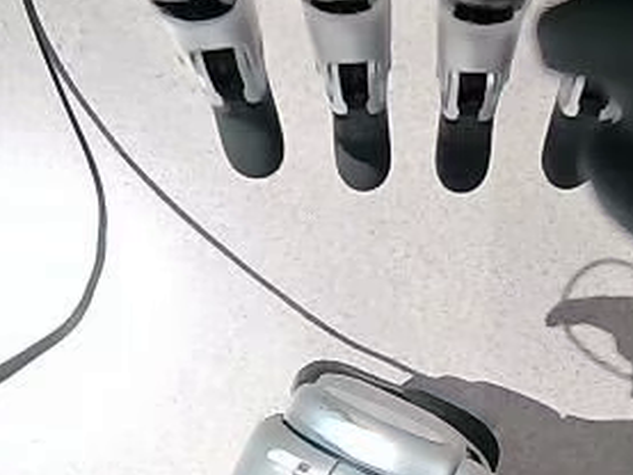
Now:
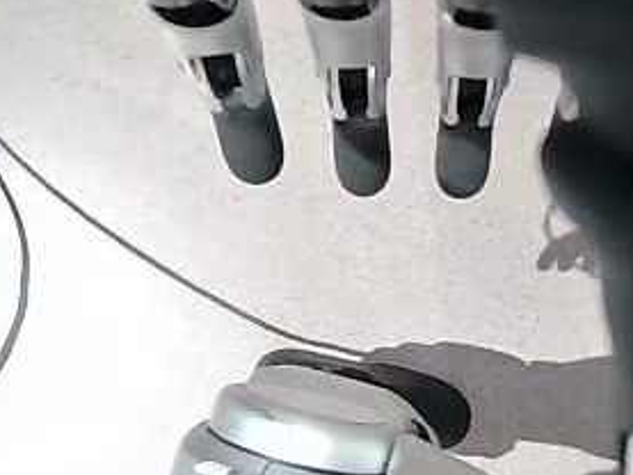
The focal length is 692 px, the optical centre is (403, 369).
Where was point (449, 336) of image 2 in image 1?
[489, 376]
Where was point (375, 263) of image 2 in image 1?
[431, 294]
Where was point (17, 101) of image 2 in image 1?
[118, 92]
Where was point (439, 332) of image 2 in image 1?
[481, 370]
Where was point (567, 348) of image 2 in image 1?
[602, 406]
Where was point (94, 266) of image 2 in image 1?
[163, 256]
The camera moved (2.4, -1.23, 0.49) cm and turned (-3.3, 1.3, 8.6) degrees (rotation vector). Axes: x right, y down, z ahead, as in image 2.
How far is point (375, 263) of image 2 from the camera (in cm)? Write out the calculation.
Match in image 1: (431, 294)
Lens distortion: small
Corrected for the turn = (431, 294) rotated by (3.3, -1.3, -8.6) degrees = (401, 251)
Disparity in x = 401 - 375 = 26 px
Pixels from centre = 401 - 403 = -2 px
Depth = (focal length × move right - pixels from centre × move ahead) / disparity = (692 × 2.4 - (-2) × 0.49) / 26 = (1660.8 - (-0.98)) / 26 = 1661.78 / 26 = 63.9 cm
